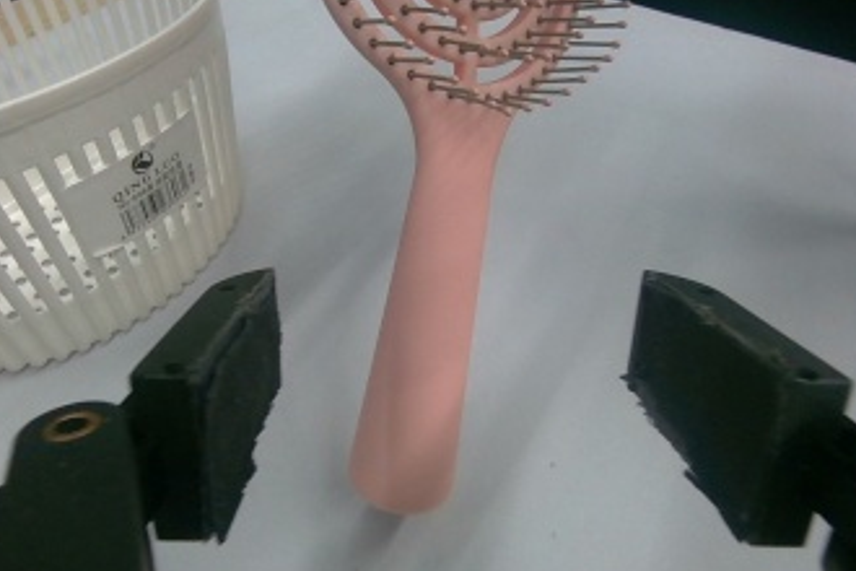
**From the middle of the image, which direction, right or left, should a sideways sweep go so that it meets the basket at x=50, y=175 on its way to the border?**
left

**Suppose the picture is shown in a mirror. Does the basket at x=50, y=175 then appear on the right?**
yes

